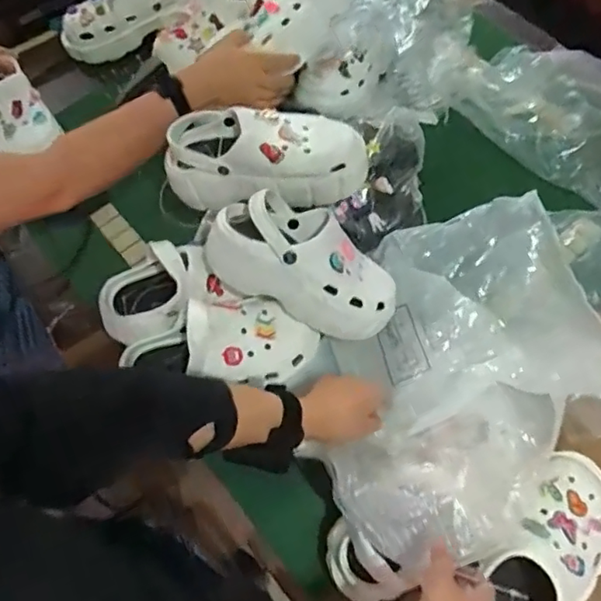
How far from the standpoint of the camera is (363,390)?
59.8 cm

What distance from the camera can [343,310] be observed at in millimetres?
665

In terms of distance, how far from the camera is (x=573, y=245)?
775 millimetres

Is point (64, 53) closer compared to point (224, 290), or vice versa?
point (224, 290)

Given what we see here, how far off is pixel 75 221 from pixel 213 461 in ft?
1.400

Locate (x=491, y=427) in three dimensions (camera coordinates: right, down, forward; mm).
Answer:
(210, 139, 619)

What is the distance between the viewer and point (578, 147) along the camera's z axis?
0.814 metres

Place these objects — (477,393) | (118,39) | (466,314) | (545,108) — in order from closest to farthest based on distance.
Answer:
(477,393), (466,314), (545,108), (118,39)

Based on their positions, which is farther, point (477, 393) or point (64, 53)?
point (64, 53)

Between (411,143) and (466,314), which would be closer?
(466,314)

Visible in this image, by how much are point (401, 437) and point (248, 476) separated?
0.188 m

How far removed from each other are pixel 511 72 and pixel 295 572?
74.0 centimetres

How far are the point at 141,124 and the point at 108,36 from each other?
38.2 cm

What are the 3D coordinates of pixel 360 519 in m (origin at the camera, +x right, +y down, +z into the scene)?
(0.060, 0.219, 0.566)

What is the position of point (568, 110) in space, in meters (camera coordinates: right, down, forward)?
(0.406, -0.288, 0.854)

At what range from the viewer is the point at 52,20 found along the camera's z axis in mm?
1038

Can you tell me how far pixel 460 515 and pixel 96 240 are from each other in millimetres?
606

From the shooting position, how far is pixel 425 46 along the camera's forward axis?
3.002 ft

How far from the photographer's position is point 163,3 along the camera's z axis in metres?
0.952

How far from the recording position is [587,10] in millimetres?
1378

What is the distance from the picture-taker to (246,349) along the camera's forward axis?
0.671 m

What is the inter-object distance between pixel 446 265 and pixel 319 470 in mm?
306

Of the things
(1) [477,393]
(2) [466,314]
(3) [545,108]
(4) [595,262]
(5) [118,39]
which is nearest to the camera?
(1) [477,393]
